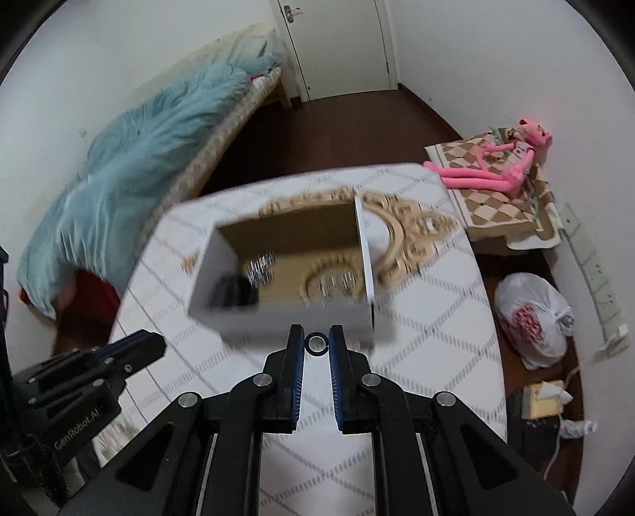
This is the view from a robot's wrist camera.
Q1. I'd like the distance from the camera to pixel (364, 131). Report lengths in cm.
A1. 136 centimetres

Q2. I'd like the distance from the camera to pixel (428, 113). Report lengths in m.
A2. 1.35 metres

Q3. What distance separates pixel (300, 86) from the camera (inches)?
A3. 71 inches

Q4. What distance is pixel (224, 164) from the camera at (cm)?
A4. 151 centimetres

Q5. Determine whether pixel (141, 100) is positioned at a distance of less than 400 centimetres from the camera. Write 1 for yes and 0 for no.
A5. 1

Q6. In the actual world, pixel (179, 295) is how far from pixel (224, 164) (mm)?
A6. 1478 millimetres

